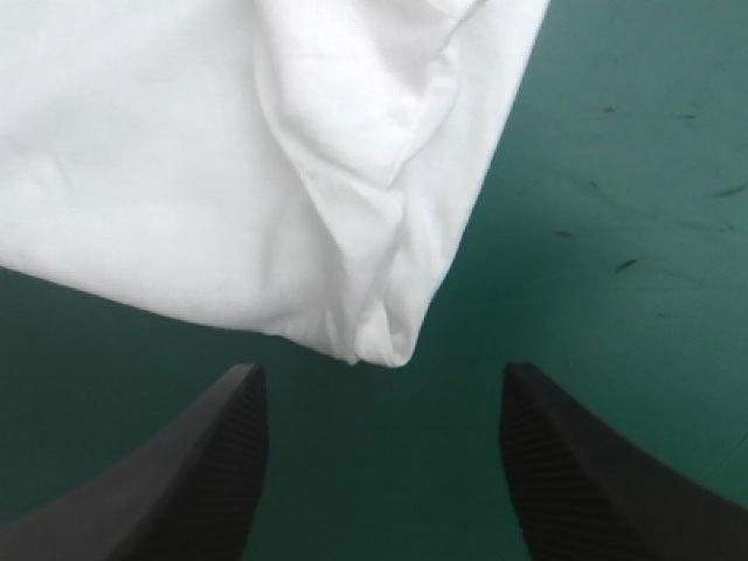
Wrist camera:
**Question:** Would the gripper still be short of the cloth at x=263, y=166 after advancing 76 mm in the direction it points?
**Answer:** No

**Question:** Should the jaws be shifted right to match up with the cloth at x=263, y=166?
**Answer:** No

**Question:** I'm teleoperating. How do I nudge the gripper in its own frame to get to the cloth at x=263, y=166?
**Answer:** 33 mm left; 38 mm up; 59 mm forward

